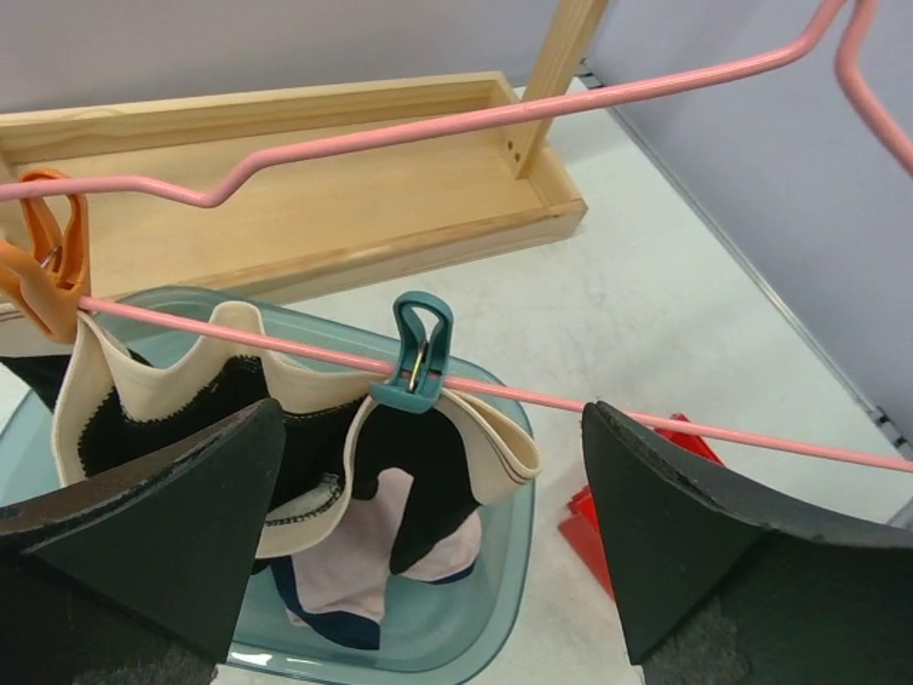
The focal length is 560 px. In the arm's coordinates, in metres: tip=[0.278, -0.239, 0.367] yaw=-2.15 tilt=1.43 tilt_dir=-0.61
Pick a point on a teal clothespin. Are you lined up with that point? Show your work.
Teal clothespin: at (414, 388)
Spot straight below the gripper: (348, 576)
Gap right in the picture ≈ -0.004 m
Gap up in the picture ≈ 0.013 m
Picture right, in the arm's axes = (cos(yaw), sin(yaw)) = (cos(-2.15), sin(-2.15)) = (-0.547, -0.837)
Picture up, in the arm's axes = (-sin(yaw), cos(yaw)) = (0.837, -0.547)
Move = gap right · picture right + gap up · picture up = -0.004 · (-0.547, -0.837) + 0.013 · (0.837, -0.547) = (0.013, -0.004) m
New position = tip + move = (0.278, -0.239) + (0.013, -0.004) = (0.291, -0.243) m
Distance to move = √(0.013² + (-0.004)²) = 0.014 m
Lined up (within 0.02 m)? 0.014 < 0.02, so yes
